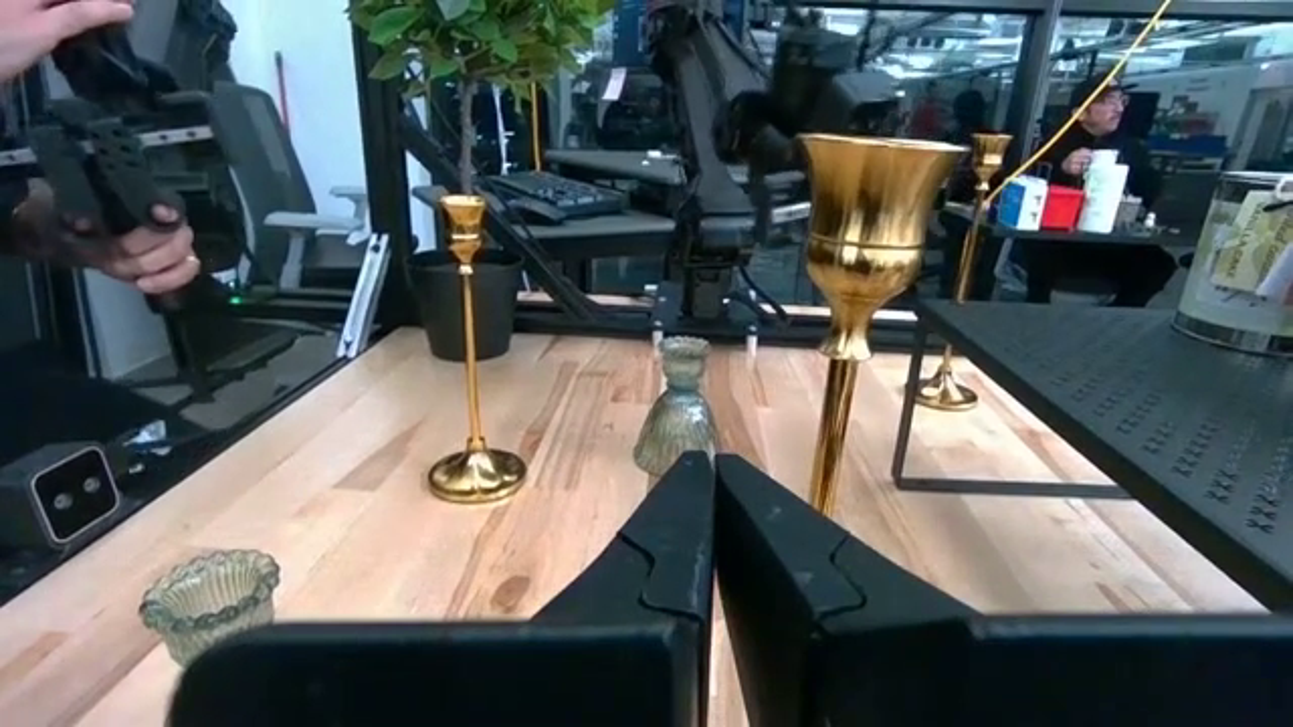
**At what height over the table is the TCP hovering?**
19.2 cm

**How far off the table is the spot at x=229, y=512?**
0.0 cm

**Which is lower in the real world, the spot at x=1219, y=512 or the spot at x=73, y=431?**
The spot at x=73, y=431

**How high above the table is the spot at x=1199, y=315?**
15.4 cm

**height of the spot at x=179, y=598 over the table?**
9.1 cm

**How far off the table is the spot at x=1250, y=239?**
20.0 cm

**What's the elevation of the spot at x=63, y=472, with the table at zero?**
4.9 cm

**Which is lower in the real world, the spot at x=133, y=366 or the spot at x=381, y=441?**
The spot at x=381, y=441

